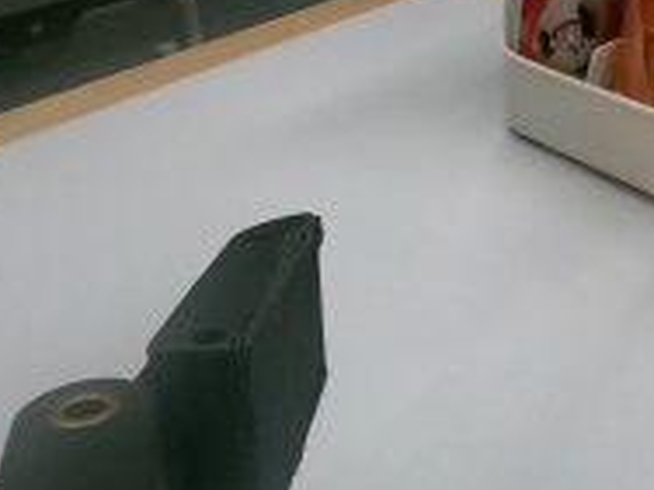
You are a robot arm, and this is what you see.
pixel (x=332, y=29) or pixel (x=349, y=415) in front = Pixel (x=349, y=415).
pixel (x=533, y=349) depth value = 28.8cm.
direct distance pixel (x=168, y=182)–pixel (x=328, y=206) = 8.5cm.
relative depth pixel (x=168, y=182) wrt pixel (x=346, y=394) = 12.6cm.
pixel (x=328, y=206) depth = 37.8cm.
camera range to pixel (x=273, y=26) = 60.7cm.
